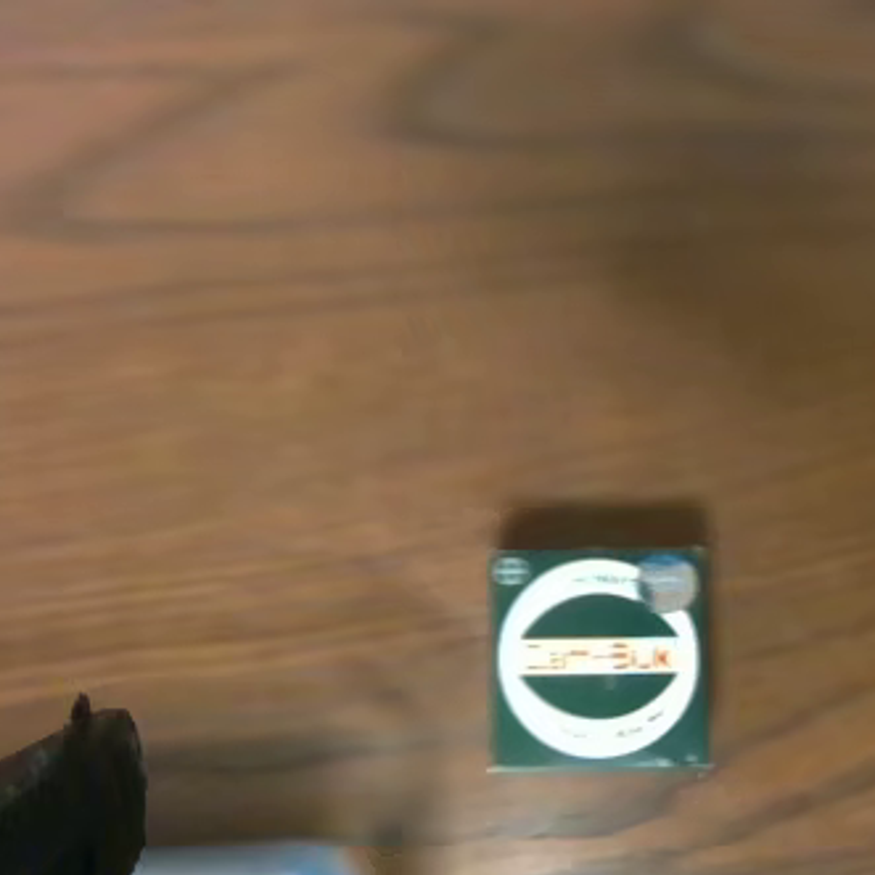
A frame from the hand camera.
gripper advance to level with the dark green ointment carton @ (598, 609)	13.6 centimetres
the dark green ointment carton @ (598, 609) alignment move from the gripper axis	right: 0.9 centimetres and down: 6.7 centimetres
